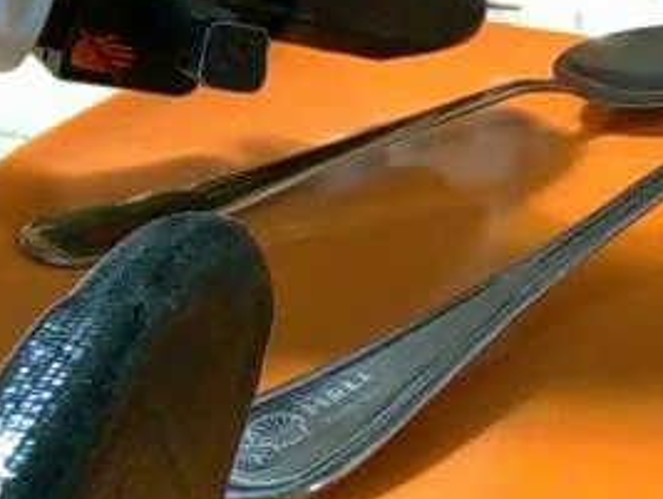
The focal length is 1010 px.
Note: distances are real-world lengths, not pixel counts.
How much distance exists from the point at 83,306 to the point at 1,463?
16 mm

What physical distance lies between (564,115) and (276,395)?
13.2cm

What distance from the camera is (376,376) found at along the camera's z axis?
0.449 feet

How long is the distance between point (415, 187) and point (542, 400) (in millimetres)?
79

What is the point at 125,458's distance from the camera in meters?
0.07

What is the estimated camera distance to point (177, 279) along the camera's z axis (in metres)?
0.09

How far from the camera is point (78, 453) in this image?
0.222 feet

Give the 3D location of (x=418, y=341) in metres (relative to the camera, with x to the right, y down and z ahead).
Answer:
(0.012, 0.013, 0.141)

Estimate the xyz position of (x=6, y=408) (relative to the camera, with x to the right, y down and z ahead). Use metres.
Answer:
(-0.021, 0.010, 0.070)

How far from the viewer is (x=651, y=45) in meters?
0.25

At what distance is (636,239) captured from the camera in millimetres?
179

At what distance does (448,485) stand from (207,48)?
89 mm

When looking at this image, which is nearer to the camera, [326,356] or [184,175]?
[326,356]

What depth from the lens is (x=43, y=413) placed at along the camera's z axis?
6.9cm

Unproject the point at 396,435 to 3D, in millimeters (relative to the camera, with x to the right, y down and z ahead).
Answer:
(9, 25, 134)

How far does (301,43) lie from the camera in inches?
8.63

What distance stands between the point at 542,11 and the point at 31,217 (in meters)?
0.24

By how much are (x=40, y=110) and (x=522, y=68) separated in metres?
0.13

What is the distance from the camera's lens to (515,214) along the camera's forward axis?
197mm
